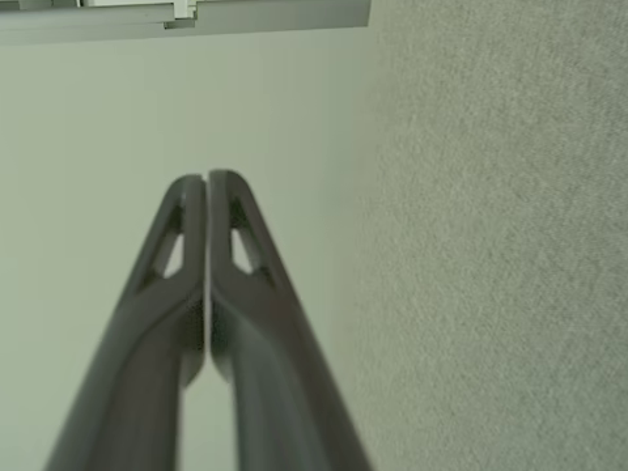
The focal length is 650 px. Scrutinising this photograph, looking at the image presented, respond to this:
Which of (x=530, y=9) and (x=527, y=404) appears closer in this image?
(x=530, y=9)

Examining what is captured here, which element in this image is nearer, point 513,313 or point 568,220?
point 568,220

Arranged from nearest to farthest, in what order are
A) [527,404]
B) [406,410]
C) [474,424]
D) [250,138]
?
[527,404] → [474,424] → [406,410] → [250,138]

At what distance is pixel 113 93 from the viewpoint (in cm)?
74.7

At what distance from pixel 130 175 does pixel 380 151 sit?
20.16 inches

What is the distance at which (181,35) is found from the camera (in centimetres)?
71.7

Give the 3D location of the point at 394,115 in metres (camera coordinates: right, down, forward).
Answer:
(0.046, -0.068, 0.374)

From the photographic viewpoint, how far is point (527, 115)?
9.46 inches

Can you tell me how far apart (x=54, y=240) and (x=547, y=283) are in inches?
30.56

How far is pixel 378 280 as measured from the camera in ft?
1.370

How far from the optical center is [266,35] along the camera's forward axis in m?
0.740

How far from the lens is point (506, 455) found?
0.282 metres

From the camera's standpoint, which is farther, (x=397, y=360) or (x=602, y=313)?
(x=397, y=360)

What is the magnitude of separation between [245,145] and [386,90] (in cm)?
46.5

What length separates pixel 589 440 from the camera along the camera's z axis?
0.232 meters

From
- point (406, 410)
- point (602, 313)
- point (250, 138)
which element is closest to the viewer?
point (602, 313)

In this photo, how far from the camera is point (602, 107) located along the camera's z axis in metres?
0.204

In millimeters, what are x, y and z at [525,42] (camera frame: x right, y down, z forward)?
(74, -69, 237)

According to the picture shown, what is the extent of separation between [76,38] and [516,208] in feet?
1.948

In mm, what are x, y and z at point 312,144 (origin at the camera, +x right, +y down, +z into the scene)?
(0, -119, 853)

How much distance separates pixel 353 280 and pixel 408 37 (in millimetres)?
191

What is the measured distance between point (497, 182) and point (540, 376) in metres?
0.071

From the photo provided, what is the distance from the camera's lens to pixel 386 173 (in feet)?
1.279
